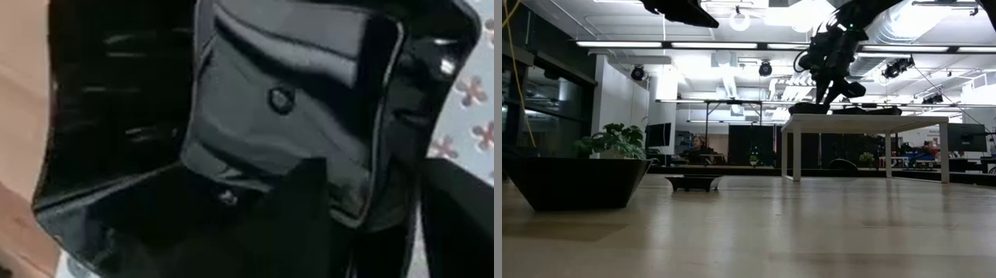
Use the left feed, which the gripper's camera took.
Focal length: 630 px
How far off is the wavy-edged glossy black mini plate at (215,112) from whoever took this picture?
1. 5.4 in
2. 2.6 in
1
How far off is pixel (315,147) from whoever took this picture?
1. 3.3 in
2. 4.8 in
2
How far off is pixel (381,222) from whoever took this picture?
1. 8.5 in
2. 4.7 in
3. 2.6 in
2
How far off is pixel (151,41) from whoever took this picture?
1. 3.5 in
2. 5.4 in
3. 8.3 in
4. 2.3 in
2
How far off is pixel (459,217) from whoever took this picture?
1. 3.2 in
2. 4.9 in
1
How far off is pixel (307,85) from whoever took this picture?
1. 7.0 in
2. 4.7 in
2
